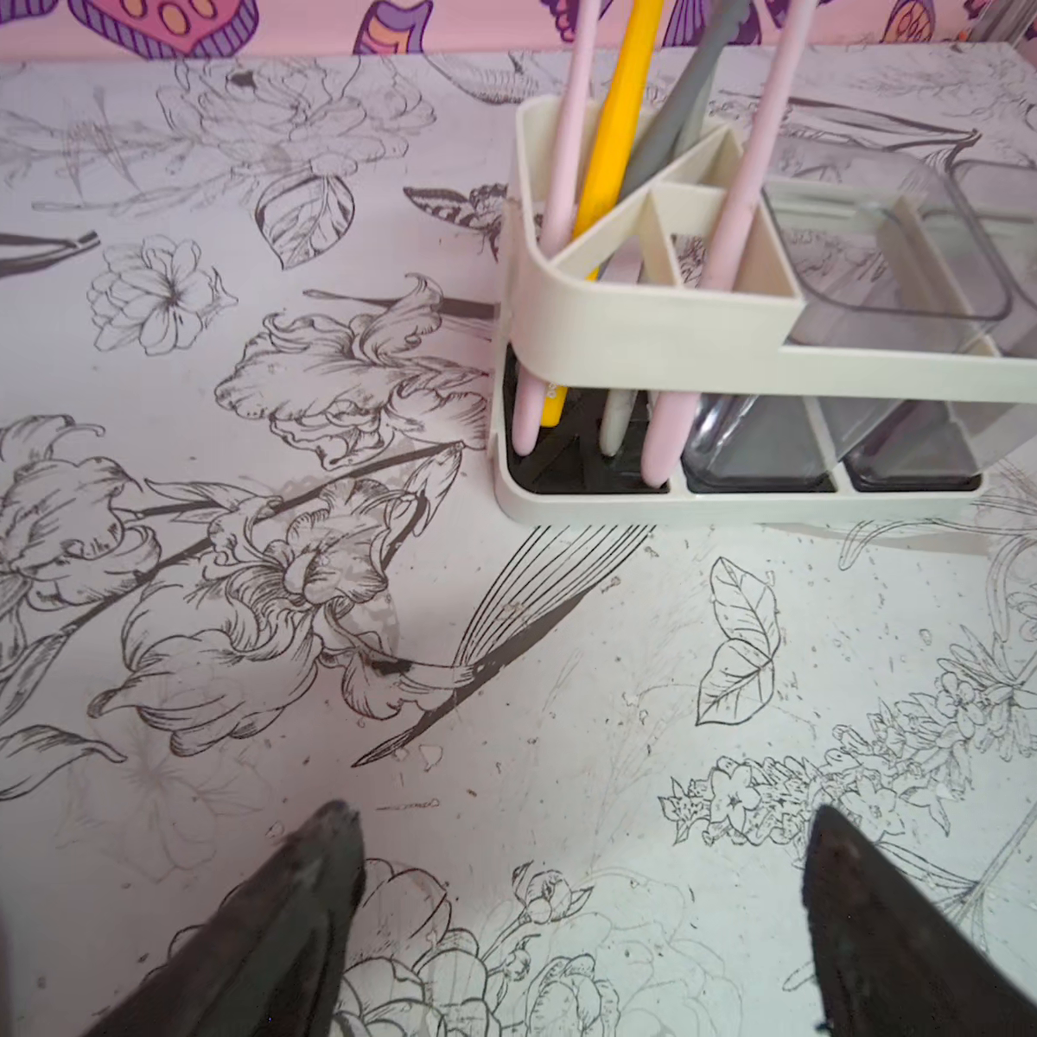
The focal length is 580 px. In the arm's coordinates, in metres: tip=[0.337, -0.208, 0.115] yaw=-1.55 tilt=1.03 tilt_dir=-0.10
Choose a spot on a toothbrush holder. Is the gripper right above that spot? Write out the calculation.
Toothbrush holder: at (644, 313)
Going straight down, the gripper lands at: (520, 860)
Error right in the picture ≈ 0.013 m
Error up in the picture ≈ 0.108 m
Picture right, in the arm's axes = (cos(yaw), sin(yaw)) = (cos(-1.55), sin(-1.55)) = (0.021, -1.000)
Picture up, in the arm's axes = (-sin(yaw), cos(yaw)) = (1.000, 0.021)
Move = error right * picture right + error up * picture up = 0.013 * (0.021, -1.000) + 0.108 * (1.000, 0.021) = (0.108, -0.011) m
New position = tip + move = (0.337, -0.208) + (0.108, -0.011) = (0.445, -0.219) m
Length of the move = sqrt(0.108^2 + (-0.011)^2) = 0.109 m
Lined up (within 0.02 m)? 0.109 >= 0.02, so no
